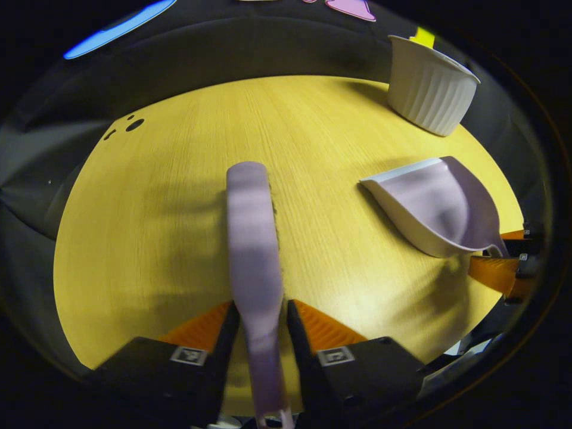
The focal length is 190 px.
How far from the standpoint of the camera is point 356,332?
8.5 cm

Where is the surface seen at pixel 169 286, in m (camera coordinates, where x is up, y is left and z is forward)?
(-0.083, 0.114, 0.152)

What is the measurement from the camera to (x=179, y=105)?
12.98 inches

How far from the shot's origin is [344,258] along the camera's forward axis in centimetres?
17.3

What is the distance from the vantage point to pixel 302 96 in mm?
324

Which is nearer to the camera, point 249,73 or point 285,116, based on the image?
point 285,116

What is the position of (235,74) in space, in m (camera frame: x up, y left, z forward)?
(0.430, 0.119, 0.368)

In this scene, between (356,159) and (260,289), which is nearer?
(260,289)

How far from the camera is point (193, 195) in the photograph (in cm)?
20.3

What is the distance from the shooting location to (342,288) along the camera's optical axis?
159mm

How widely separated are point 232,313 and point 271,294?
0.034m

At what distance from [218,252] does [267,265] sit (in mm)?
71

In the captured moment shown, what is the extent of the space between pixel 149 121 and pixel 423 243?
557 mm

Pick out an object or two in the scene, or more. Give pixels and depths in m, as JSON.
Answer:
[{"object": "desktop", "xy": [168, 196], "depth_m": 0.203}, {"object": "broom", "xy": [252, 250], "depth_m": 0.125}]

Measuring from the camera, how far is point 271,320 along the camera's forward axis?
0.107 meters

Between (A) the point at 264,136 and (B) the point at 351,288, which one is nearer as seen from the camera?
(B) the point at 351,288

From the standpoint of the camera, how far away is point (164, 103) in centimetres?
34.8

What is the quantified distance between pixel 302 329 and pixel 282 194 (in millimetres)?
151
